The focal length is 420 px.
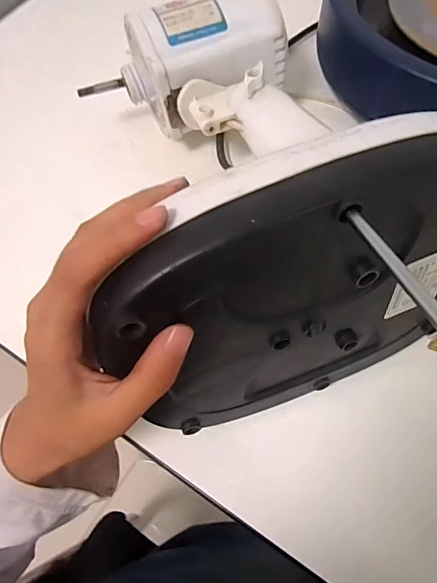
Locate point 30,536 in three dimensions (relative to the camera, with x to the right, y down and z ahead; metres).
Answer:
(-0.111, 0.145, 0.244)

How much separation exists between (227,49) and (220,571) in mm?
492

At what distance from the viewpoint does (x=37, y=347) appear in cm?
17.6

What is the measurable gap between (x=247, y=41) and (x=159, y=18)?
76 mm

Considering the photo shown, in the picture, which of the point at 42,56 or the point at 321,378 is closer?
the point at 321,378

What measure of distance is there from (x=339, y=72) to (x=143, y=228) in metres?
0.340

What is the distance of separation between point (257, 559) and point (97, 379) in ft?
1.124

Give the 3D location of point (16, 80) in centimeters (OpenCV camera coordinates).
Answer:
(-24.7, -25.7, 52.2)

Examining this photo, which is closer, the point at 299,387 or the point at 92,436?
the point at 92,436

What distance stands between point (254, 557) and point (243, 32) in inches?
19.57

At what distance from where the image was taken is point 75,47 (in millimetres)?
561

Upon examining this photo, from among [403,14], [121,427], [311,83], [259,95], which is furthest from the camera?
[311,83]

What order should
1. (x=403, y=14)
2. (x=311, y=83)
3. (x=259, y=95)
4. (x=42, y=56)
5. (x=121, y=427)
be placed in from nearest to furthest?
(x=121, y=427) → (x=259, y=95) → (x=403, y=14) → (x=311, y=83) → (x=42, y=56)

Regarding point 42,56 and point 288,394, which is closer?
point 288,394

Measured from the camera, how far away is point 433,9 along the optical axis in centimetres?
39.1

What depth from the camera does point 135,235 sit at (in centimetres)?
15.6

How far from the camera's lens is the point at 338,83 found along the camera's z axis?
414 mm

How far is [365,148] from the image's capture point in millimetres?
167

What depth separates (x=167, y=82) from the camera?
356 millimetres

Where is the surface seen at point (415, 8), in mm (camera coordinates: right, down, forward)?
(181, -259, 395)

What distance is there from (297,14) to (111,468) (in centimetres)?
58.4

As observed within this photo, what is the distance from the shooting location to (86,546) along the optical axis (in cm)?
53.7

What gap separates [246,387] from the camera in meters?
0.269
